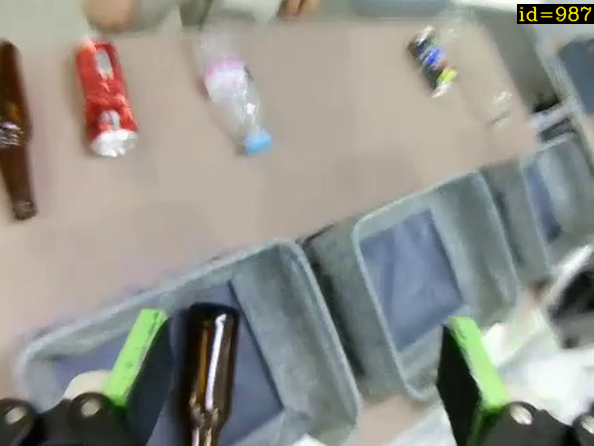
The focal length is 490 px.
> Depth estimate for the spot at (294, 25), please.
70.2 cm.
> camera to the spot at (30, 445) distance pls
8.3 cm.
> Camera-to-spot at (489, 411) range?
10.1 cm.
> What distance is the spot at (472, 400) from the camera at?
10.8 cm.
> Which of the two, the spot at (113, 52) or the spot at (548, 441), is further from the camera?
The spot at (113, 52).
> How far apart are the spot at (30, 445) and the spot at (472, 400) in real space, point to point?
9.9 cm.
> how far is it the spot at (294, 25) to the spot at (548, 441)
70.5 cm.
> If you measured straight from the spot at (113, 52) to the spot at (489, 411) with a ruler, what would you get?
52.9 cm.
